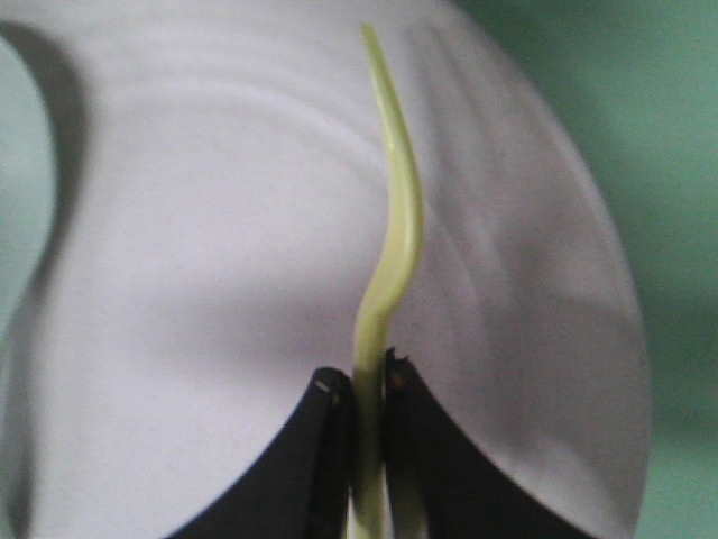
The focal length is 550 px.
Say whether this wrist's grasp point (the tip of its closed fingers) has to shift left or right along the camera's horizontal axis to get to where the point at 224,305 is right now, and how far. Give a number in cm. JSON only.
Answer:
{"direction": "left", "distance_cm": 4.0}

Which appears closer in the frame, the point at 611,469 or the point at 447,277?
the point at 611,469

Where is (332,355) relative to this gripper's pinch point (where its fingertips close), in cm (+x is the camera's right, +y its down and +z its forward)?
(-0.9, -0.4, 4.0)

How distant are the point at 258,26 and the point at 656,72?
103 millimetres

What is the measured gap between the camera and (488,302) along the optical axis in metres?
0.147

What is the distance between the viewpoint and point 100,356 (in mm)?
162

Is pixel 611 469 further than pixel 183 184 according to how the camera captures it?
No

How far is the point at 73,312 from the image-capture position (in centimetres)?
16.2

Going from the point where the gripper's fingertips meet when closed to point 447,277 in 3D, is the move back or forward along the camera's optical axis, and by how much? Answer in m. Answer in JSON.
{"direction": "forward", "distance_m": 0.035}

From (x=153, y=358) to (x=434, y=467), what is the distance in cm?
11.0

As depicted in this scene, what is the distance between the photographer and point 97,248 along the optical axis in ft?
0.522

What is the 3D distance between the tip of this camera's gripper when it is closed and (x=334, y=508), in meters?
0.033

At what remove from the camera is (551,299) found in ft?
0.444

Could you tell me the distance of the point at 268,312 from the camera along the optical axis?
15.7cm

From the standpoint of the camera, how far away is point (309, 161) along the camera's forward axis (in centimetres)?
15.1

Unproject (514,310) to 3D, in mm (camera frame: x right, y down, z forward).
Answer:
(41, 14, 142)

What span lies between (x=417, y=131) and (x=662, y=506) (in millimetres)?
123

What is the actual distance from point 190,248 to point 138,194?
0.068 ft

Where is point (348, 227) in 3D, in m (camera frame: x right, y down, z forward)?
(-0.002, -0.008, 0.152)

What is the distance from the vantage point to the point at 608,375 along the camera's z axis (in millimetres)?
128

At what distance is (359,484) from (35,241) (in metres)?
0.110

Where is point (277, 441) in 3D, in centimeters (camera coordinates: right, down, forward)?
(-1.2, 2.8, 8.4)

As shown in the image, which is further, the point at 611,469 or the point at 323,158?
the point at 323,158

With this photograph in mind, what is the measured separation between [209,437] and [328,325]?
0.160 feet

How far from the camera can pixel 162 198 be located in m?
0.156
